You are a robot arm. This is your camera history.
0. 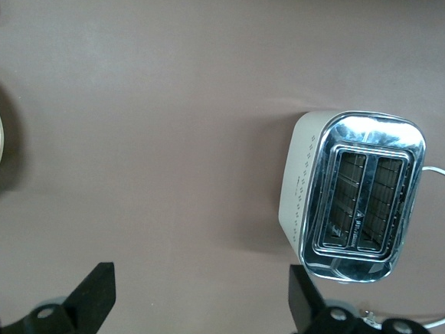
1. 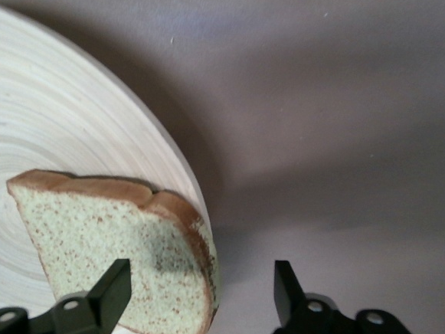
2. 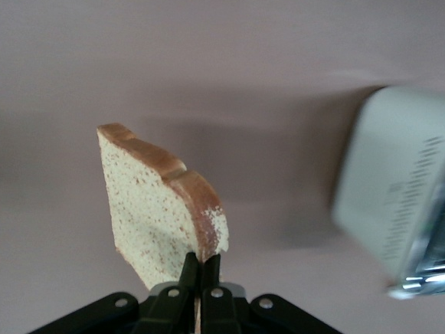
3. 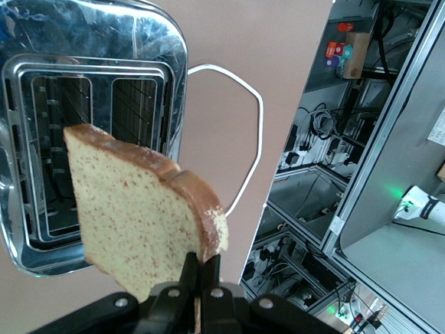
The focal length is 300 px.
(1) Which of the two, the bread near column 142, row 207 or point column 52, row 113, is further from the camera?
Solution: point column 52, row 113
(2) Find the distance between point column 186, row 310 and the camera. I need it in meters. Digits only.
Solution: 0.113
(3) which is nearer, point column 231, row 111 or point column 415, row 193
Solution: point column 231, row 111
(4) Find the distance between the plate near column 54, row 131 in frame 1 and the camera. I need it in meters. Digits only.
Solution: 0.174
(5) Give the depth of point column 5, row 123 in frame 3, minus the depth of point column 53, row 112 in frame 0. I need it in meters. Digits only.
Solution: -0.365
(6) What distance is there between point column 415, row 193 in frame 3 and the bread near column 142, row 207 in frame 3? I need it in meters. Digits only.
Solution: 1.907
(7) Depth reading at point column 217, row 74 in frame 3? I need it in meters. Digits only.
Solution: 0.500
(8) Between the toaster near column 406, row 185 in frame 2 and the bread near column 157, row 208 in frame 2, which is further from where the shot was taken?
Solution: toaster
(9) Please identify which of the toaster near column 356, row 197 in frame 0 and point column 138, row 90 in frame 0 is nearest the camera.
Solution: toaster near column 356, row 197 in frame 0
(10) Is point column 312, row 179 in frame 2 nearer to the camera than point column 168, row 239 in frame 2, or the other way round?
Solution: point column 168, row 239 in frame 2
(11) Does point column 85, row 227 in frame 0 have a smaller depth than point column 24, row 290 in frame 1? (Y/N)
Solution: N
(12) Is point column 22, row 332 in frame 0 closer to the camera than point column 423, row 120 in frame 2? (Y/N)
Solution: Y
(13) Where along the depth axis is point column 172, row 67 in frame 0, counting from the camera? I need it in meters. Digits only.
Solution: 0.548
